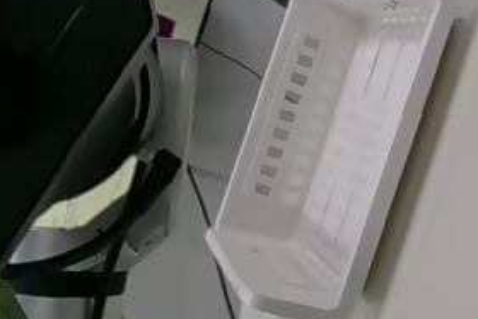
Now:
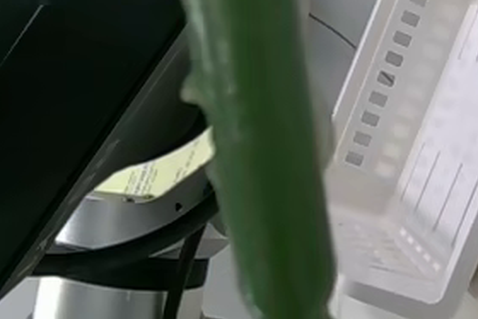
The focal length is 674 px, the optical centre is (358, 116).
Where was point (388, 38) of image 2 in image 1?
[286, 79]
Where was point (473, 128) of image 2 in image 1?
[363, 155]
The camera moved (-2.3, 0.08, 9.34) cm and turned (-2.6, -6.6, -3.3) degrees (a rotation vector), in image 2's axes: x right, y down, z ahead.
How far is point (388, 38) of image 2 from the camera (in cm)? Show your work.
Match in image 1: (286, 79)
Lens distortion: small
With the camera's turn undone = (286, 79) rotated by (2.6, 6.6, 3.3) degrees = (367, 47)
Shift in x = 367 − 388 = -21 px
Pixels from centre = 367 − 358 = 9 px
Depth = (focal length × move right − pixels from centre × move ahead) / shift = (674 × (-2.3) − 9 × 9.34) / (-21) = (-1550.2 − 84.06) / (-21) = -1634.26 / (-21) = 77.8 cm
